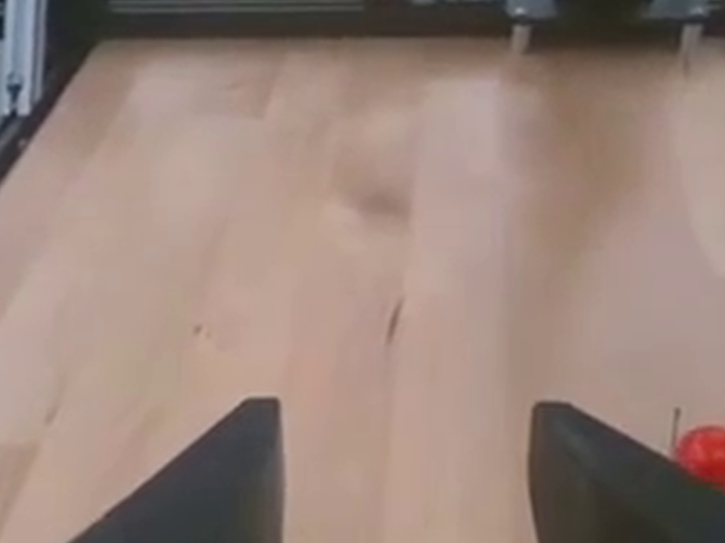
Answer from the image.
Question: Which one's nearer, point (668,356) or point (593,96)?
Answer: point (668,356)

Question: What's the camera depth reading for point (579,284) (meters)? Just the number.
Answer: 0.448

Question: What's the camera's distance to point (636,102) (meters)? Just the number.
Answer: 0.575

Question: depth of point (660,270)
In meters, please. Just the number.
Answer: 0.453

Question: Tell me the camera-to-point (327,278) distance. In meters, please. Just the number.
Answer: 0.458

